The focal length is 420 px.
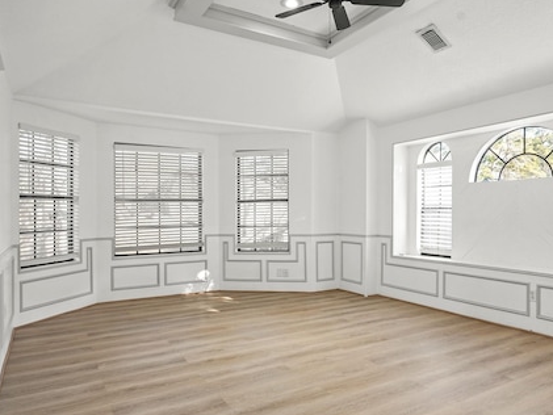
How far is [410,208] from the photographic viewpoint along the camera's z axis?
6.42m

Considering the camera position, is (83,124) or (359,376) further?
(83,124)

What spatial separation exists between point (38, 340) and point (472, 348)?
14.2 ft

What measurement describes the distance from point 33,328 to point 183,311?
1.65 metres

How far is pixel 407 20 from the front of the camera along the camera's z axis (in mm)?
4249

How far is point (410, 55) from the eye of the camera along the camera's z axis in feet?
15.6

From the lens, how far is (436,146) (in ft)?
19.8

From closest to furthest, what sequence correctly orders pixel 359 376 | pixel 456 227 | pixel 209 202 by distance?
pixel 359 376 → pixel 456 227 → pixel 209 202

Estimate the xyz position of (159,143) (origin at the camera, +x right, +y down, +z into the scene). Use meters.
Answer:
(-1.78, -0.97, 6.65)

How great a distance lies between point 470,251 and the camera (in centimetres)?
538

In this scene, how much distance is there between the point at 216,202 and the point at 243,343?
10.8 ft

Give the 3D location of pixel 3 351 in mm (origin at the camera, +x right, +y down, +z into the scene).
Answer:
(-2264, 1203, 3629)

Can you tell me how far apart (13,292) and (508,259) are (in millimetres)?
5706

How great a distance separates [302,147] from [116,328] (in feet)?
12.8

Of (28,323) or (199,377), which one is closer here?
(199,377)

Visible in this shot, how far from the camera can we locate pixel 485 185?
17.1 ft

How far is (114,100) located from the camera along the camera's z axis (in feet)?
17.9

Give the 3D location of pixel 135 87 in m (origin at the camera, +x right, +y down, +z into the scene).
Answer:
(-1.71, -1.47, 5.34)

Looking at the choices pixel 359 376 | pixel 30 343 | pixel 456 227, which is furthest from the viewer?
pixel 456 227

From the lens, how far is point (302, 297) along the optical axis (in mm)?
6408

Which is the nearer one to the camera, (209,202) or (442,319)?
(442,319)

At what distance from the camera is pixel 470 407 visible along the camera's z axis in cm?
270

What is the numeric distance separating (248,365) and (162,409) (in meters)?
0.93
